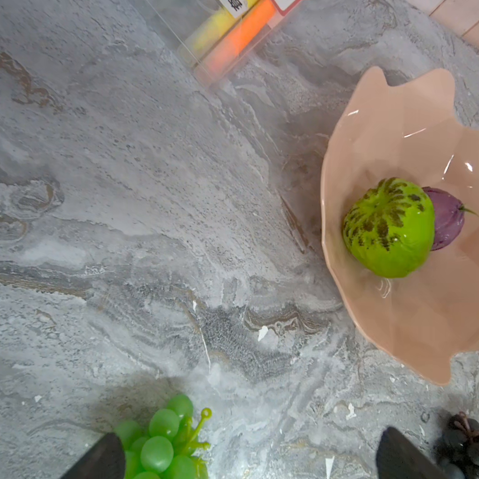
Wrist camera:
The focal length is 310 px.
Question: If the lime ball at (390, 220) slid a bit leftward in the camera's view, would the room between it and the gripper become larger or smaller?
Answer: smaller

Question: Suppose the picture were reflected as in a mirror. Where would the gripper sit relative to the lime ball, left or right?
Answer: right

